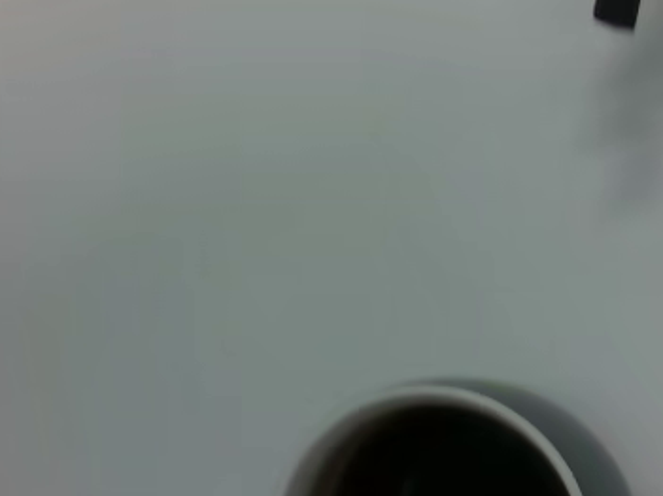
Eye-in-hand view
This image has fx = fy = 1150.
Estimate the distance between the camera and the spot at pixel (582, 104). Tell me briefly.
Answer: The depth is 0.376 m.
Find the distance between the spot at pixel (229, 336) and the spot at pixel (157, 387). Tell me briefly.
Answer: Around 0.032 m.
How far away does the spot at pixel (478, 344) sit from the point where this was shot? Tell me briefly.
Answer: 0.368 m, roughly.
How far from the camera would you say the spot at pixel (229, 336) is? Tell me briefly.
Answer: About 0.393 m from the camera.
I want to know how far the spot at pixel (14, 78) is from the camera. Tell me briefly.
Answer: I'd say 0.441 m.
